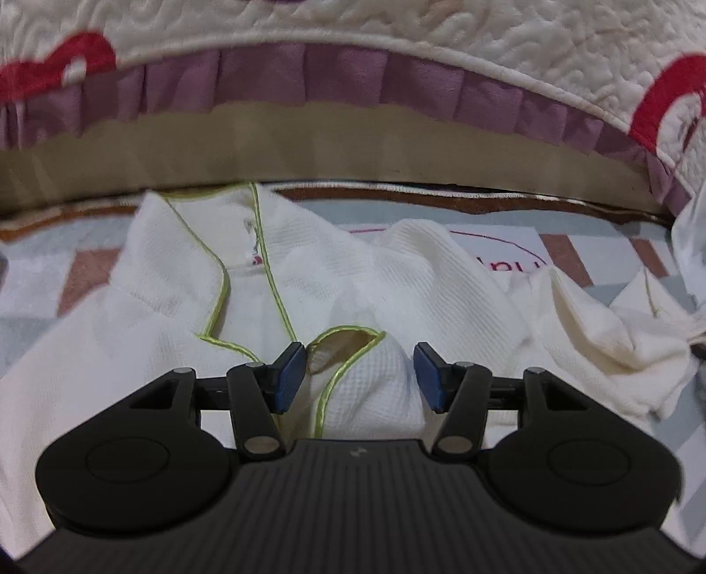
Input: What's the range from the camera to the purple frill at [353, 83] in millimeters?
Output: 211 mm.
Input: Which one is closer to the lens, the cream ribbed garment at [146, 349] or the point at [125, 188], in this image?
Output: The cream ribbed garment at [146, 349].
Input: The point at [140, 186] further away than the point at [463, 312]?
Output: Yes.
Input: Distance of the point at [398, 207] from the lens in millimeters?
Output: 286 mm.
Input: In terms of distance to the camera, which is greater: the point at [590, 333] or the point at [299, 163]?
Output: The point at [299, 163].
